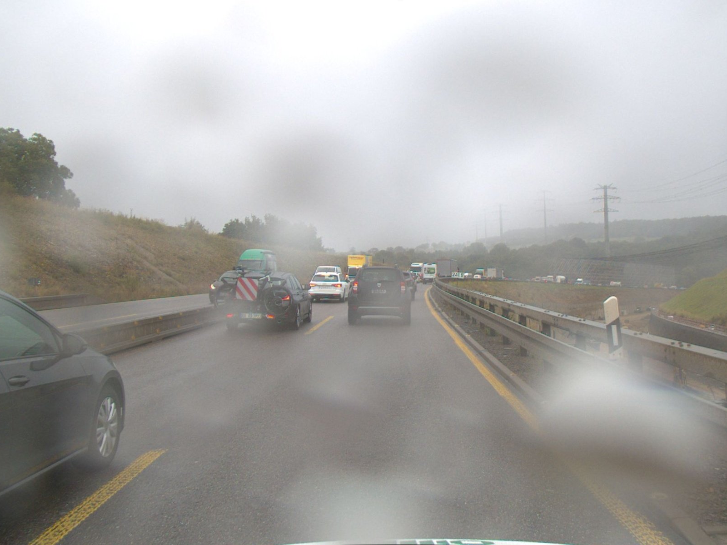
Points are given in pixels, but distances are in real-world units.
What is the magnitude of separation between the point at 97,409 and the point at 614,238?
4.55m

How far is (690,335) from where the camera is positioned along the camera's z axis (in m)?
6.44

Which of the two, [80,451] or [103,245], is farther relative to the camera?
[103,245]

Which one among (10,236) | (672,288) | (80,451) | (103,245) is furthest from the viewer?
(103,245)

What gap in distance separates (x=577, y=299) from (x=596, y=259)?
1.30 ft

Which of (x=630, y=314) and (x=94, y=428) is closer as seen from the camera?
(x=94, y=428)

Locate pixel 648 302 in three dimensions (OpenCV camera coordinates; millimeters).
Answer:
(2592, 263, 6562)

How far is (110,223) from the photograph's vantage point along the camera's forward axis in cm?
6769

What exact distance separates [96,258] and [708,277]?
51.9 metres

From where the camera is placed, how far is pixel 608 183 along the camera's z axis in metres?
6.58

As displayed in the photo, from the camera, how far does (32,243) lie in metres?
47.3

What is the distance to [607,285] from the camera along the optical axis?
6.64 metres

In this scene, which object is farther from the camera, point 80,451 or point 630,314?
point 630,314

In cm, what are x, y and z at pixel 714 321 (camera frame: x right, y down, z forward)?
(311, 41, 638)

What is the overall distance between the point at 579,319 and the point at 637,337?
0.53m

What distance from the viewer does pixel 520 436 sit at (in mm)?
6667

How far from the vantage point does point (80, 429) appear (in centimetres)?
526

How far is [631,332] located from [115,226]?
2628 inches

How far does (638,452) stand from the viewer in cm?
621

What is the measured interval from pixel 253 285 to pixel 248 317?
71 cm

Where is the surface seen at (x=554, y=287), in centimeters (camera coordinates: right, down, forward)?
(178, 13, 677)

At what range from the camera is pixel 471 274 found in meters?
31.3

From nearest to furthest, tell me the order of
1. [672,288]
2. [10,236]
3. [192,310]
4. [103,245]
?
[672,288] < [192,310] < [10,236] < [103,245]
